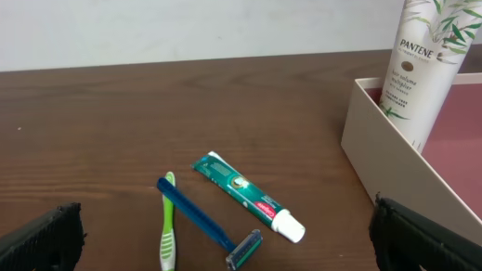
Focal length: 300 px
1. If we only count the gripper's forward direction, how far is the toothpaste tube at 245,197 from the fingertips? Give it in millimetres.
~152 mm.
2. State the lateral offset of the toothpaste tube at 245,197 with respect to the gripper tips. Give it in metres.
Right: 0.024 m.
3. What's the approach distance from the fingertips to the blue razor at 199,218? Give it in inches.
~5.2 in.
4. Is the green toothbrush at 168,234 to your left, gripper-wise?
Yes.
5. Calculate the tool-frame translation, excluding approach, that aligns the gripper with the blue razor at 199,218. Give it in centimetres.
Left: 1.9 cm / down: 14.0 cm.
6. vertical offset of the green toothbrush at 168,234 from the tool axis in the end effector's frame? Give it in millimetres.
Down: 138 mm.
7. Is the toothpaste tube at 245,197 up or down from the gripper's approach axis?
Down.
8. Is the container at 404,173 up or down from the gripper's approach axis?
Down.
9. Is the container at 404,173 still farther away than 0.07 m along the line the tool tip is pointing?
Yes.
